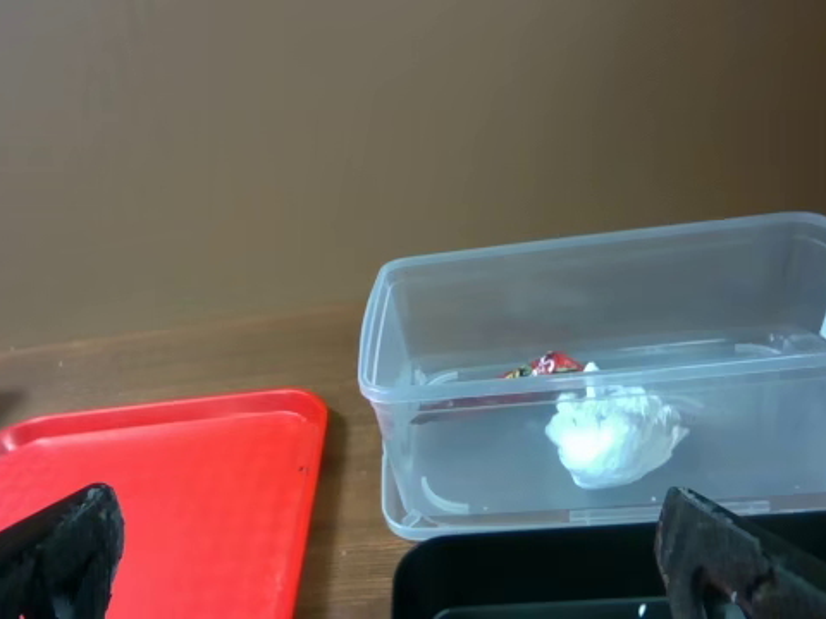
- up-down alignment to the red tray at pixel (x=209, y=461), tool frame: 8.1 inches down
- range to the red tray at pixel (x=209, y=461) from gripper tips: 14.0 inches
